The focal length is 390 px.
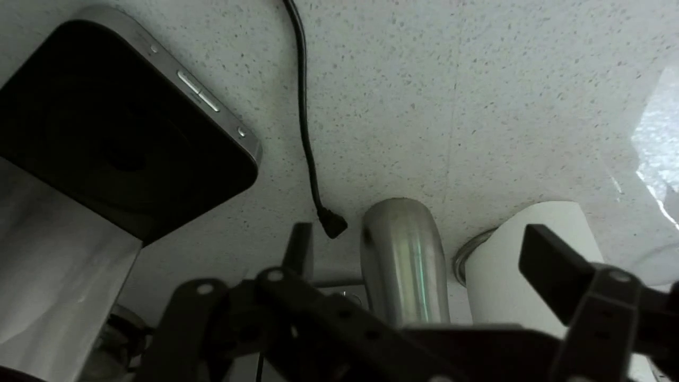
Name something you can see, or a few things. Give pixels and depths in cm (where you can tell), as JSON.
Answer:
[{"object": "coffee maker", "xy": [125, 158], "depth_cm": 32.5}, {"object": "loose black cord", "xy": [302, 106]}, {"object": "table", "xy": [424, 122], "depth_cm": 34.3}, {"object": "steel cup", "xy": [403, 260], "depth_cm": 36.4}, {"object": "paper roll", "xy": [498, 280], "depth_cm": 40.3}]

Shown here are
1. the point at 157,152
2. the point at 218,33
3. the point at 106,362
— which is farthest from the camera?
the point at 106,362

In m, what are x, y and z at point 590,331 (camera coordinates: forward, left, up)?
(0.085, -0.054, -0.030)

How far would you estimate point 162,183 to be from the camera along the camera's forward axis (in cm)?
34.4

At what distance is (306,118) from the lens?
0.327m

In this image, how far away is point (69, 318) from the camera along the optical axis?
1.035 ft

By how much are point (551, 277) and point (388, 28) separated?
0.700 ft

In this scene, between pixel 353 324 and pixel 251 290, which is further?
pixel 251 290

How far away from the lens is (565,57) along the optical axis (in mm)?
301

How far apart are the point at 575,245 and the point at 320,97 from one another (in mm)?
285

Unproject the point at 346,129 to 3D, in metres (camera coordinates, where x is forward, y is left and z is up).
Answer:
(0.348, -0.005, 0.056)

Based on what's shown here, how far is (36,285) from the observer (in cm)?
30.8

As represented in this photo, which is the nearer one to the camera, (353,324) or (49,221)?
(353,324)

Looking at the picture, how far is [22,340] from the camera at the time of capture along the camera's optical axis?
284 millimetres

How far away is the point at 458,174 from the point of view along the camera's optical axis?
15.20 inches

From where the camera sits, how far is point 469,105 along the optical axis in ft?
1.085

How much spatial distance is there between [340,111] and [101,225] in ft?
0.829

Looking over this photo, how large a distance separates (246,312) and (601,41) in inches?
12.67
